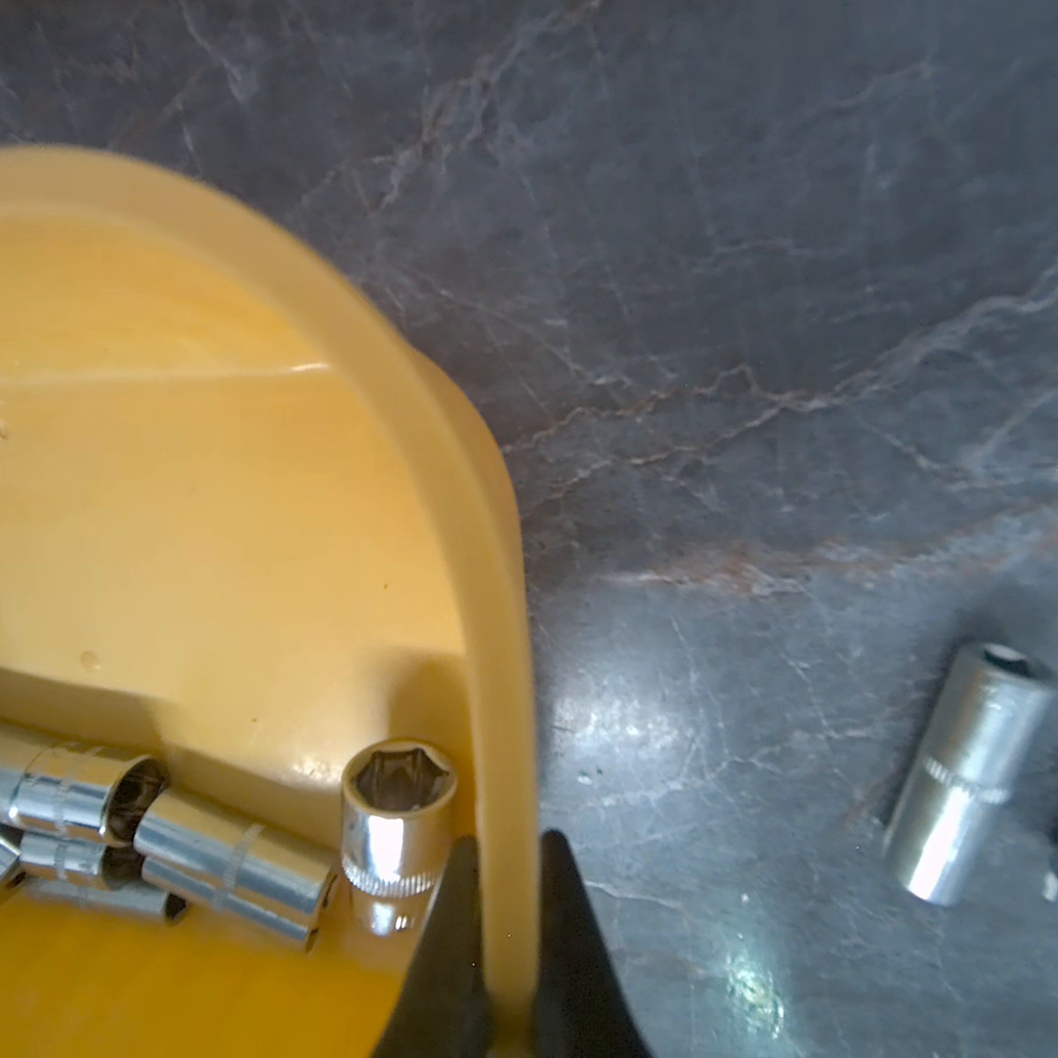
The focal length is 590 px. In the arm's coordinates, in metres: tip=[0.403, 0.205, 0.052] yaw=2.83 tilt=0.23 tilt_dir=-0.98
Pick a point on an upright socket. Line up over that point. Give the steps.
Upright socket: at (398, 830)
Where the gripper would land: (546, 701)
Gap right in the image ~ -0.025 m
Gap up in the image ~ -0.010 m
Image right, in the arm's axes = (cos(yaw), sin(yaw)) = (cos(2.83), sin(2.83)) = (-0.952, 0.307)
Image up, in the arm's axes = (-sin(yaw), cos(yaw)) = (-0.307, -0.952)
Move = gap right * image right + gap up * image up = -0.025 * (-0.952, 0.307) + (-0.010) * (-0.307, -0.952) = (0.027, 0.002) m
Goal = tip + move = (0.403, 0.205) + (0.027, 0.002) = (0.430, 0.207) m
Distance to move = sqrt(0.027**2 + 0.002**2) = 0.027 m
Already lined up (within 0.02 m)? 0.027 >= 0.02, so no
